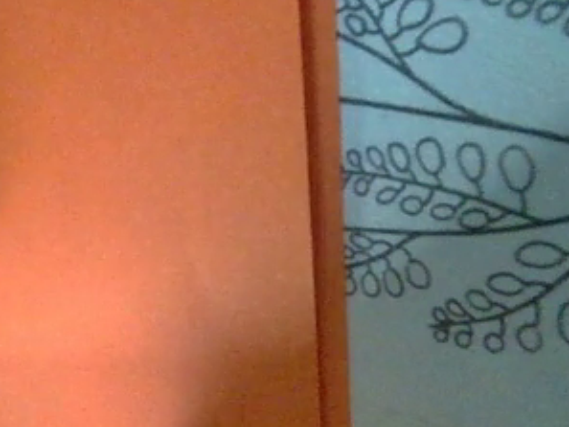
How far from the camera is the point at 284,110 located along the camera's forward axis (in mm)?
64

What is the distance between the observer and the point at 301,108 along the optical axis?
0.063 m

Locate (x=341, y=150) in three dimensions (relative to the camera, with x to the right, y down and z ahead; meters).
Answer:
(0.004, -0.005, 0.063)

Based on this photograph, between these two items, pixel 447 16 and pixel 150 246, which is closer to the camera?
pixel 447 16

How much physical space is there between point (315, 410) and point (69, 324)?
0.036 meters

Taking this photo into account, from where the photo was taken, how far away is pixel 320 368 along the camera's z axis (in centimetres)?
7.2

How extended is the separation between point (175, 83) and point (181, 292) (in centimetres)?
2.2

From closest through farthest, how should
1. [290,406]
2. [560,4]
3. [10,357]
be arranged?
1. [560,4]
2. [290,406]
3. [10,357]

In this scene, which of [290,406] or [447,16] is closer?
[447,16]

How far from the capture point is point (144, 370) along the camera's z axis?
8.7cm

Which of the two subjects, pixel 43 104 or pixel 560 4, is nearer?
pixel 560 4

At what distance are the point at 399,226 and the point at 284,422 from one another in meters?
0.026

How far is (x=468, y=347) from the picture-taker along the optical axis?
62 mm

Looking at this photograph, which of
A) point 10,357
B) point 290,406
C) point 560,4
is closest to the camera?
point 560,4

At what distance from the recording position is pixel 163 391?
86mm

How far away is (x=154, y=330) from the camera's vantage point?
0.083 meters

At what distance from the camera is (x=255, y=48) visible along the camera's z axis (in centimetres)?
6.4

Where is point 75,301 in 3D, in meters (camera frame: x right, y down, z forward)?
(-0.026, 0.011, 0.090)

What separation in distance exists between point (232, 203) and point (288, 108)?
1.2 cm

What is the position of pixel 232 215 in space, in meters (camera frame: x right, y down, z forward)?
(-0.005, 0.000, 0.071)

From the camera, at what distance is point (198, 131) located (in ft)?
0.230

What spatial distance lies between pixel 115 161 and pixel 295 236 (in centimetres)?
2.2

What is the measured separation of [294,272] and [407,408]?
1.5 cm
